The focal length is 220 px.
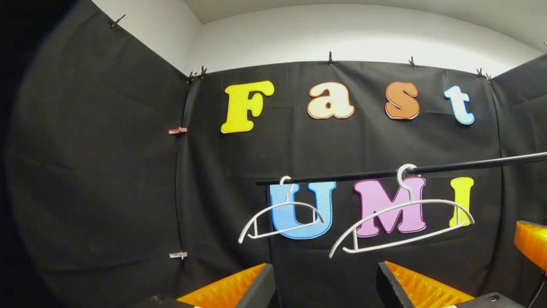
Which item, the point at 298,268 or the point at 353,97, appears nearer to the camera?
the point at 298,268

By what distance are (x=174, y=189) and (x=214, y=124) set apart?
17.73 inches

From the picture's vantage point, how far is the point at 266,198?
3.155 ft

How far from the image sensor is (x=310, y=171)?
1.00 metres

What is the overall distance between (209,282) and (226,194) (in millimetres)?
577

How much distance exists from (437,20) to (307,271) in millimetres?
2509

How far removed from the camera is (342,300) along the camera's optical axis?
775mm

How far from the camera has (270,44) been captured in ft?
5.31

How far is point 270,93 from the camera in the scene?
115.2 centimetres

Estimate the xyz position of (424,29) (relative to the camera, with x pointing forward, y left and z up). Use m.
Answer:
(1.228, -1.203, 1.294)

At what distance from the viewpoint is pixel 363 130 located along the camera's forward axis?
3.298 ft

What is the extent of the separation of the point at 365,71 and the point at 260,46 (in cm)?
98.3

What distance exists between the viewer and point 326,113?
3.499ft

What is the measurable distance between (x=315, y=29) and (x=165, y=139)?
154.0 centimetres

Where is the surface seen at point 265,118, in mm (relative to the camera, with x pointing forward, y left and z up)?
(1113, 49, 208)

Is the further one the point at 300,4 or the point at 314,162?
the point at 300,4

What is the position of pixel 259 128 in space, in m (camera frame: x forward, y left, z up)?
(1.104, 0.078, 0.147)

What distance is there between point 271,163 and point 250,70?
2.213ft

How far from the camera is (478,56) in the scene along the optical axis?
1038 mm

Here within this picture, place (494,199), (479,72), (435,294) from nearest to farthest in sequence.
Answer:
1. (435,294)
2. (494,199)
3. (479,72)

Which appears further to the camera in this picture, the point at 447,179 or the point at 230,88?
the point at 230,88

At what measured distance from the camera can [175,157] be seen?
3.627 ft

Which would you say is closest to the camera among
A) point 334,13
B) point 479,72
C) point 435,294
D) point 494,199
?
point 435,294
